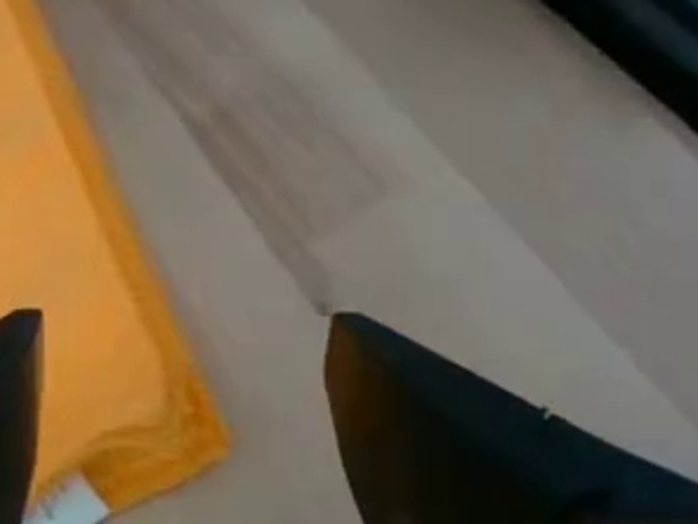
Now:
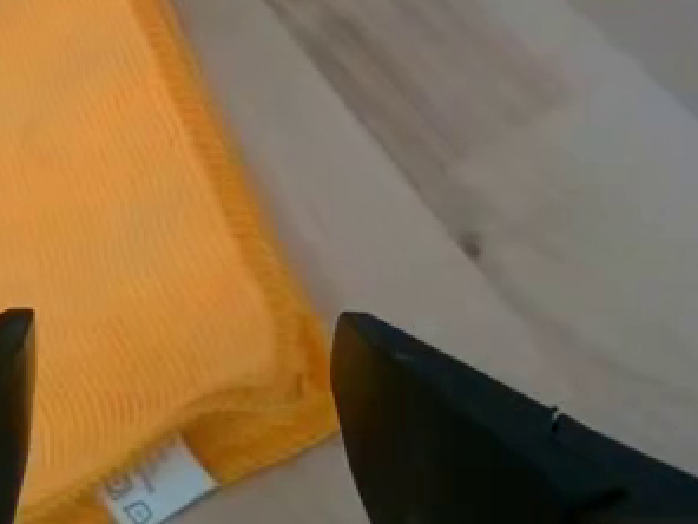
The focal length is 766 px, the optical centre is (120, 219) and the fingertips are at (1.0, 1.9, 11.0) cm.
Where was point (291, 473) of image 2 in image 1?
[174, 502]
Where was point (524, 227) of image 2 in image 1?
[364, 298]
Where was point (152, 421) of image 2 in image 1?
[58, 456]
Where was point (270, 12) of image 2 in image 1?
[160, 97]
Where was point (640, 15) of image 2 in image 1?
[451, 121]
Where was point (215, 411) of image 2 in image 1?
[113, 447]
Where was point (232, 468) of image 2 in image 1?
[123, 498]
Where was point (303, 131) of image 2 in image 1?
[188, 205]
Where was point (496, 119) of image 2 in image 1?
[344, 202]
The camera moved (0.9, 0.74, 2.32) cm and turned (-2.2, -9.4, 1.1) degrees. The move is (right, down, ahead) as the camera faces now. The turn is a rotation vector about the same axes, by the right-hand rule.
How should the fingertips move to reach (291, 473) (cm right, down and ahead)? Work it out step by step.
Match in image 1: (174, 502)
Lens distortion: small, but the shift is too small to rely on once the turn is undone
Estimated depth ≈ 14.2 cm
Right of the camera = (x - centre x) · depth / focal length = (291 - 120) · 14.2 / 766 = 3.2 cm
Down from the camera = (y - centre y) · depth / focal length = (473 - 219) · 14.2 / 766 = 4.7 cm
From the fingertips = (right, down, depth) - fingertips = (3.2, 4.7, 14.2) - (1.0, 1.9, 11.0) = (2.2, 2.8, 3.2) cm
Between the fingers? no
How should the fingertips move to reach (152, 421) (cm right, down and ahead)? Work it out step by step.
Match in image 1: (58, 456)
Lens distortion: small
Corrected for the turn = (58, 456) rotated by (2.2, 9.4, -1.1) degrees = (188, 424)
Disparity in x = 188 - 152 = 36 px
Pixels from centre = 188 - 120 = 68 px
Depth = (focal length · move right - pixels from centre · move ahead) / disparity = (766 · 0.9 - 68 · 2.32) / 36 = (689.4 - 157.76) / 36 = 531.64 / 36 = 14.8 cm
Right of the camera = (x - centre x) · depth / focal length = (152 - 120) · 14.8 / 766 = 0.6 cm
Down from the camera = (y - centre y) · depth / focal length = (421 - 219) · 14.8 / 766 = 3.9 cm
From the fingertips = (right, down, depth) - fingertips = (0.6, 3.9, 14.8) - (1.0, 1.9, 11.0) = (-0.4, 2.0, 3.8) cm
Between the fingers? no
